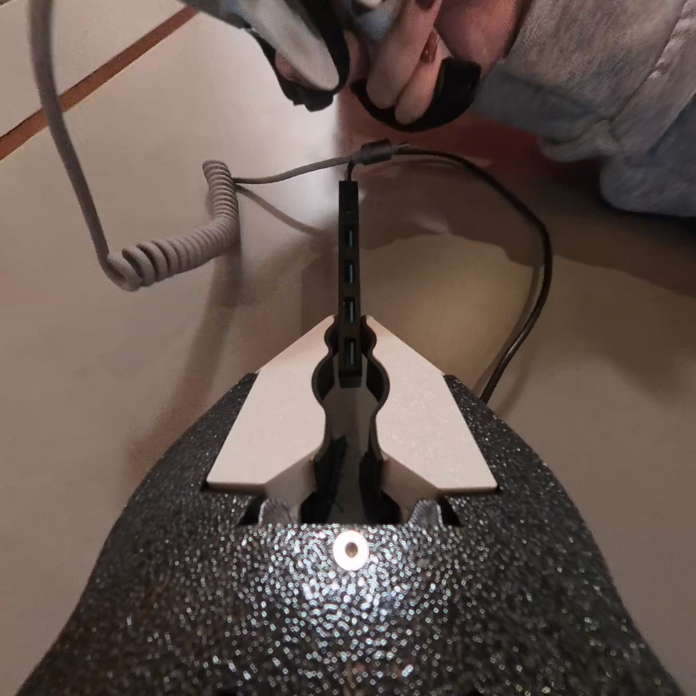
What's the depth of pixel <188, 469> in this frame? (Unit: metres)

0.066m.

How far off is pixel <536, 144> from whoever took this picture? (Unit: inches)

10.0in.

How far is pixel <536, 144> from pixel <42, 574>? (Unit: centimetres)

42.0cm.

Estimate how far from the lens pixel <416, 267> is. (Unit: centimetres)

19.6cm.

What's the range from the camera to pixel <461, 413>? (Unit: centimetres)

8.2cm.

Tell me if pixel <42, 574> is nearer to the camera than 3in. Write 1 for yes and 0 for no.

0

